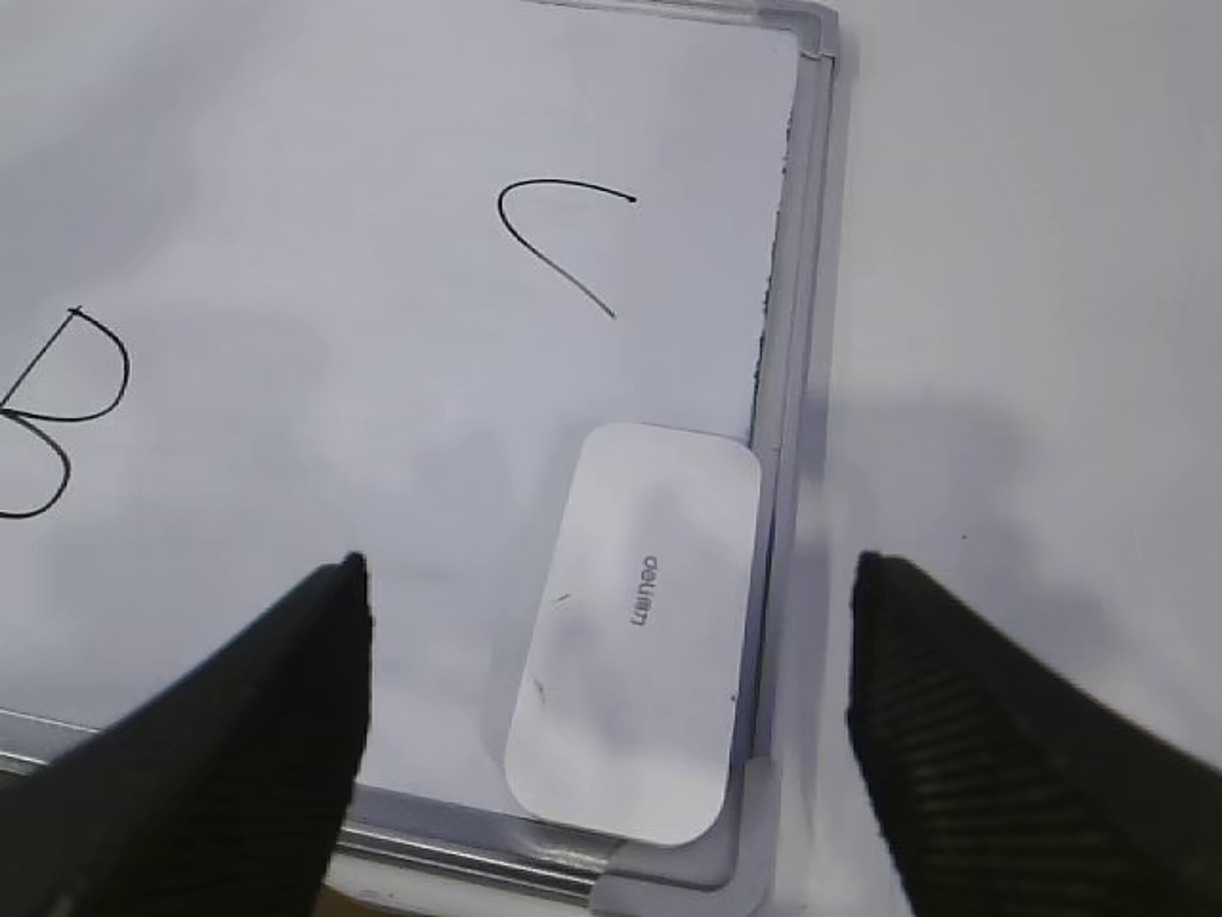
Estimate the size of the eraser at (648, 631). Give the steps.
Physical size ~ 13.0 cm
Edges: (603, 832), (694, 432)
Apparent size = sqrt((694 - 603)**2 + (832 - 432)**2) = 410 px
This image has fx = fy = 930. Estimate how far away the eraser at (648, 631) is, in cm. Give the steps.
Distance = focal length * physical size / apparent size = 930 * 13.0 / 410 = 29.5 cm
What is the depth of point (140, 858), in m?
0.07
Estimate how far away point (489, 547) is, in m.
0.33
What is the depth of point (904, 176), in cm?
44.2
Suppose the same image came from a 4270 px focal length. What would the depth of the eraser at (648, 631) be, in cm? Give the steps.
Distance = focal length * physical size / apparent size = 4270 * 13.0 / 410 = 135.4 cm
